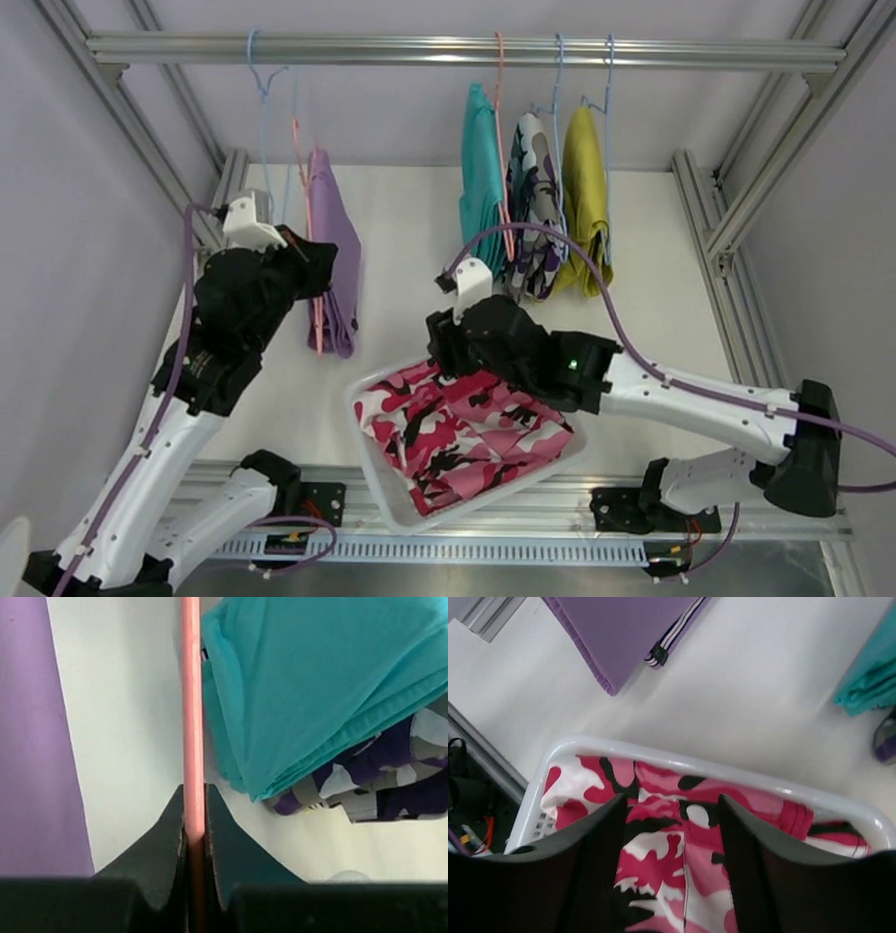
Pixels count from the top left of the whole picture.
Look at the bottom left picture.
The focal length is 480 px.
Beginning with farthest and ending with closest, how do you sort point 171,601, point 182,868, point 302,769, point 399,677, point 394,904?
point 171,601 → point 302,769 → point 399,677 → point 182,868 → point 394,904

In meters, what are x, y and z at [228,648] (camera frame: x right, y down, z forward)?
(0.004, -0.127, 0.516)

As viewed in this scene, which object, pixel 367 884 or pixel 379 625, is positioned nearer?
pixel 367 884

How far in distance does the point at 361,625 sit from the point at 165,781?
0.26 meters

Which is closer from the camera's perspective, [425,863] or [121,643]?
[121,643]

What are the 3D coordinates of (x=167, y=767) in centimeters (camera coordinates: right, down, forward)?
(-6.2, 0.2, 53.3)

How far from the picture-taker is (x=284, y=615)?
450 millimetres

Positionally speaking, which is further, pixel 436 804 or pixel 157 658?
pixel 157 658

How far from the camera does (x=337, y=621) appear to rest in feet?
1.29

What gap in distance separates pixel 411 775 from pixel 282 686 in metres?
0.14

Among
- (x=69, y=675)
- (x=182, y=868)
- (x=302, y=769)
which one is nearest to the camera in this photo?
(x=182, y=868)

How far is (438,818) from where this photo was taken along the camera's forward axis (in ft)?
1.45

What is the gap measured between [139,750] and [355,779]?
22.7 centimetres

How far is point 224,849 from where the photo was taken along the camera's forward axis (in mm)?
95

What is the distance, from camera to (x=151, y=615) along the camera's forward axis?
1.990ft

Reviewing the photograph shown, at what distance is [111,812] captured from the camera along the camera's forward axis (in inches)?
18.88

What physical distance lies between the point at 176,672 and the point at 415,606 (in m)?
0.31

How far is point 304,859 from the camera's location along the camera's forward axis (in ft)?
1.89

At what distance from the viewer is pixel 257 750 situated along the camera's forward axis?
0.47 m

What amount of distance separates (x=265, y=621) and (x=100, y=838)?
0.27 metres

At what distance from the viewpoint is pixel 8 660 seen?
0.483 ft

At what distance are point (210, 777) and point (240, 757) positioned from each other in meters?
0.07

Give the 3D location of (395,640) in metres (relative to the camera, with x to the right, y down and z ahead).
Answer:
(0.126, -0.092, 0.354)
